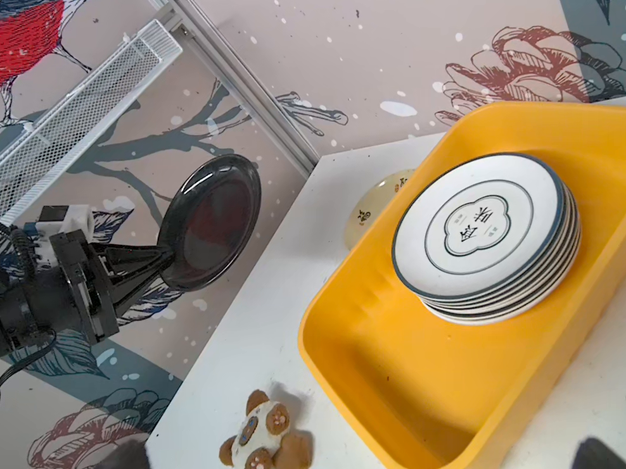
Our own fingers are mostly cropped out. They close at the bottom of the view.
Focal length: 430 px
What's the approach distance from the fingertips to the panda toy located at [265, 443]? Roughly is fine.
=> about 24 cm
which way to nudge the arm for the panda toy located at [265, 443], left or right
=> left
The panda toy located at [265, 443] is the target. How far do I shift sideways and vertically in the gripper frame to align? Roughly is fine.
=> left: 10 cm, down: 31 cm
